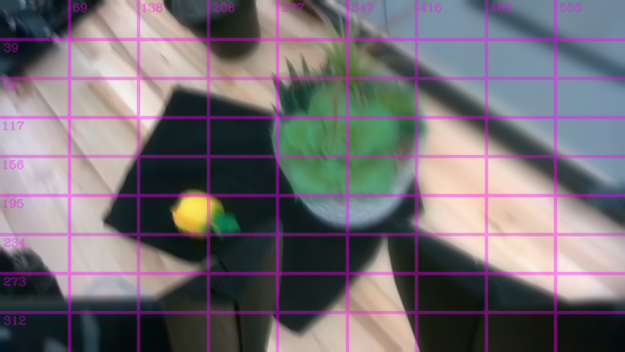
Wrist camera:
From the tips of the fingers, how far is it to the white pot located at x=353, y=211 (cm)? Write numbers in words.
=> nineteen centimetres
